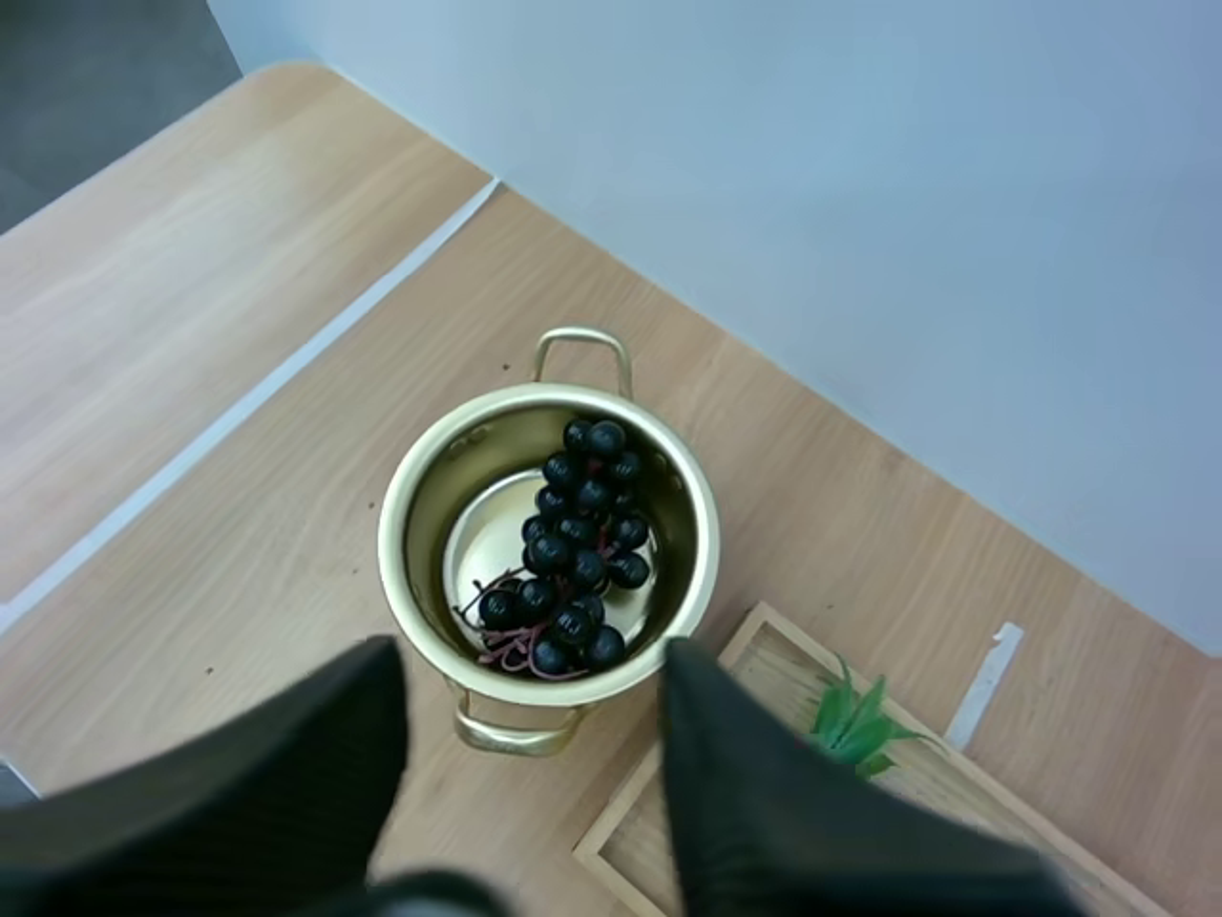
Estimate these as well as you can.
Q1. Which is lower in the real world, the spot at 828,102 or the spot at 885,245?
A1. the spot at 885,245

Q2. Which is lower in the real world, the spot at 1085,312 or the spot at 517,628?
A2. the spot at 517,628

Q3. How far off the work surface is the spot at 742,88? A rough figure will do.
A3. 18cm

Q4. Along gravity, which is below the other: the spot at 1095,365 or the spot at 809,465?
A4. the spot at 809,465

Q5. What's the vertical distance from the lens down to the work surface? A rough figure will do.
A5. 42cm

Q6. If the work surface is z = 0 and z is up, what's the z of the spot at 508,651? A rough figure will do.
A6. 5cm

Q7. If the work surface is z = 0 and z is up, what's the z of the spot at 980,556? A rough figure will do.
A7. 0cm

